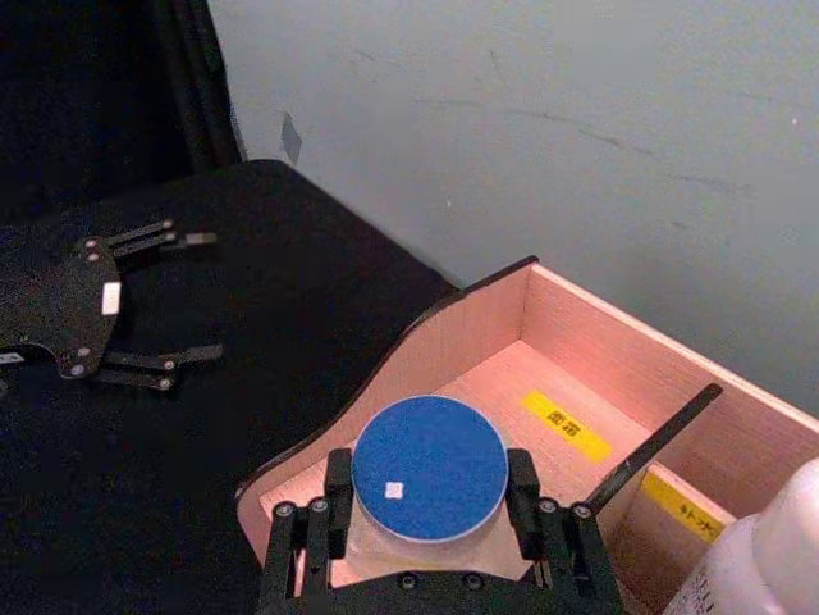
the lid breadth: 0.045 meters
the lid depth: 0.149 meters
